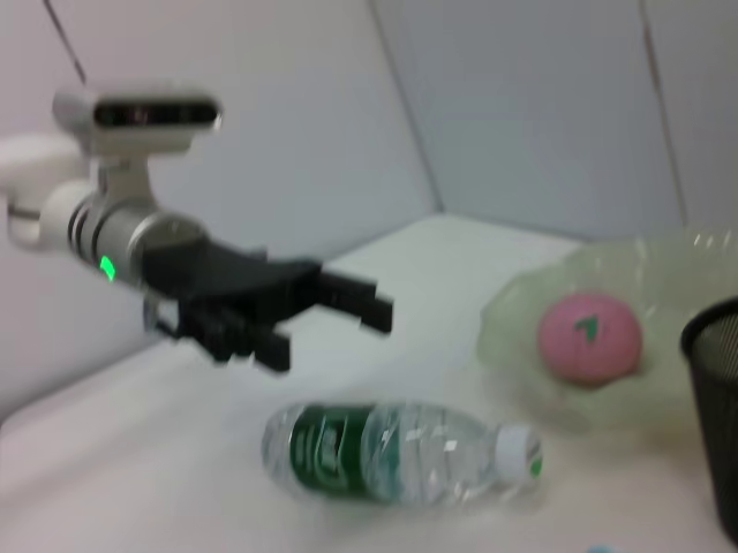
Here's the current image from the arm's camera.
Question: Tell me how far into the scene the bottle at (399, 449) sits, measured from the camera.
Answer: 407 mm

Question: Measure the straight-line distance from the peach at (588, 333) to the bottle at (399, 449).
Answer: 147 mm

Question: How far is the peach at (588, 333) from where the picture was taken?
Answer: 453 mm

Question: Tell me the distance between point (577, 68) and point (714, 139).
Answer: 140 mm

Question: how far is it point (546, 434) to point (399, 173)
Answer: 539 mm

